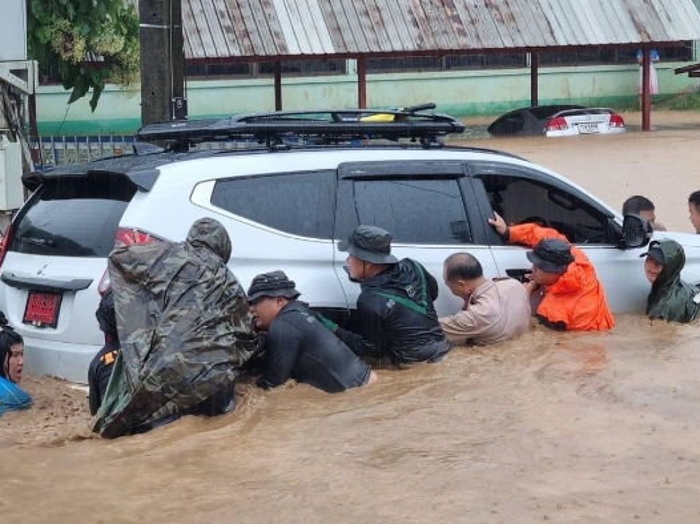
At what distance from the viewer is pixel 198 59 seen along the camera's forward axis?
23345 mm

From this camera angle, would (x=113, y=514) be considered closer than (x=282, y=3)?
Yes

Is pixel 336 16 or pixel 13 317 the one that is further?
pixel 336 16

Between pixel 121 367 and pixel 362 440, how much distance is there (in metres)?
1.18

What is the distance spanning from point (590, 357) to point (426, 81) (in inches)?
940

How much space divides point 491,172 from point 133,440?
278 cm

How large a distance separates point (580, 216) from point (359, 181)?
1.58 m

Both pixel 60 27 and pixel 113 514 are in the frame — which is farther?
pixel 60 27

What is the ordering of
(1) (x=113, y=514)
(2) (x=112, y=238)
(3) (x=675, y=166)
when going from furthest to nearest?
1. (3) (x=675, y=166)
2. (2) (x=112, y=238)
3. (1) (x=113, y=514)

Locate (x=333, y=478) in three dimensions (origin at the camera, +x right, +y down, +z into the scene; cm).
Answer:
(-7, 93, 568)

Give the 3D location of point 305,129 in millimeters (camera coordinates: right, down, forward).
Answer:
(-249, -739, 7378)

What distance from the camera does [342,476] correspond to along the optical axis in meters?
5.69

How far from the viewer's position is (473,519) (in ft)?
16.8

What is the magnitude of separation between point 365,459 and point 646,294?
10.2 ft

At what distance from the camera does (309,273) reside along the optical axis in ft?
22.8

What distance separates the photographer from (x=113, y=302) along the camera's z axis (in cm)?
613

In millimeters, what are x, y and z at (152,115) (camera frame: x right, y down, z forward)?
(-1446, -1077, 9623)

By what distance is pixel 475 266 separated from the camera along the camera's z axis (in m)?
7.31

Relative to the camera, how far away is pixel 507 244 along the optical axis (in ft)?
25.5

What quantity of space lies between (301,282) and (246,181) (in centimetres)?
60

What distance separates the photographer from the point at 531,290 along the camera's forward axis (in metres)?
7.77

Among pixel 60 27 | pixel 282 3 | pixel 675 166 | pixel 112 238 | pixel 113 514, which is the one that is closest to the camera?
pixel 113 514

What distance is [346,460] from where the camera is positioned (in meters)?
5.90
